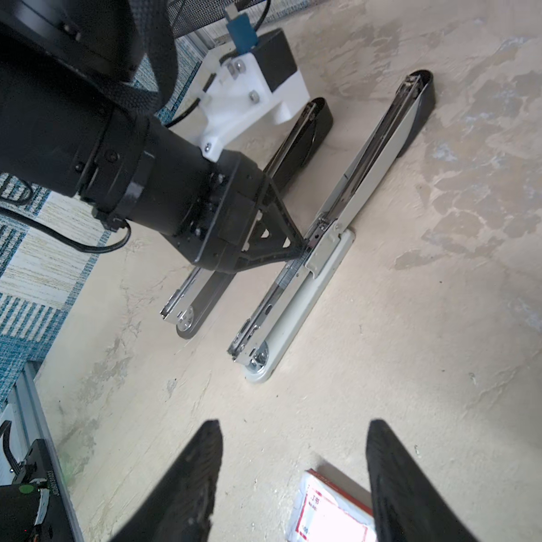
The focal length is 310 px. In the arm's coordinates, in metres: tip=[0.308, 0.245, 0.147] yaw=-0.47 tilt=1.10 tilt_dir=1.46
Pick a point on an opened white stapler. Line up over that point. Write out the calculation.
Opened white stapler: at (301, 305)
Going straight down, the gripper lands at: (408, 446)
Offset right in the picture ≈ -0.070 m
Offset up in the picture ≈ 0.102 m
Picture right, in the arm's axes = (cos(yaw), sin(yaw)) = (cos(-0.47), sin(-0.47)) = (0.892, -0.453)
Picture up, in the arm's axes = (-sin(yaw), cos(yaw)) = (0.453, 0.892)
Move = offset right × picture right + offset up × picture up = -0.070 × (0.892, -0.453) + 0.102 × (0.453, 0.892) = (-0.016, 0.123) m
Target = tip + move = (0.308, 0.245) + (-0.016, 0.123) = (0.292, 0.368) m
Length of the move = √((-0.016)² + 0.123²) = 0.124 m
Lined up already (within 0.02 m)? 0.124 ≥ 0.02, so no
